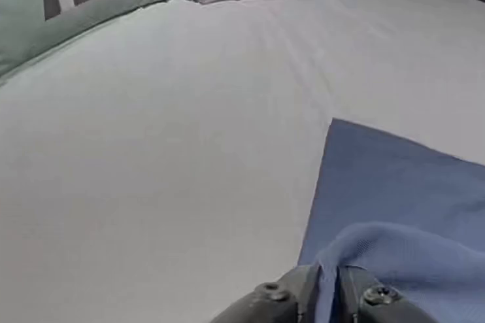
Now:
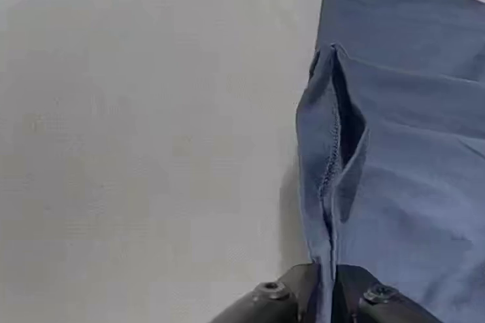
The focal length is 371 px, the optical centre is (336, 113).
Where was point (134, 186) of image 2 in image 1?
[164, 311]
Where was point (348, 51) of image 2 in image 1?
[340, 209]
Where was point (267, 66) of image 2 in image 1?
[273, 217]
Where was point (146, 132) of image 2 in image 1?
[172, 265]
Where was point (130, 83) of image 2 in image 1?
[157, 215]
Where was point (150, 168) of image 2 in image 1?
[176, 297]
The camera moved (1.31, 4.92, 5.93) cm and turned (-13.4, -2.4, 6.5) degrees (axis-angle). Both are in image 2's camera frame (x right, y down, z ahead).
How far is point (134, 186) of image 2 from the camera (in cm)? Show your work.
Same point in image 1: (164, 311)
Lens distortion: too large to triangulate
Estimated depth ≈ 16.6 cm
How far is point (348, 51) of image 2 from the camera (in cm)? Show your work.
Same point in image 1: (340, 209)
Lens distortion: small
Without the rotation = (340, 209) rotated by (13.4, 2.4, -6.5) degrees = (361, 119)
Shift in y = 119 − 51 = 68 px
Pixels from centre = 119 − 113 = 6 px
Depth = (focal length × move down − pixels from centre × move ahead) / shift = (371 × 4.92 − 6 × 5.93) / 68 = (1825.32 − 35.58) / 68 = 1789.74 / 68 = 26.3 cm
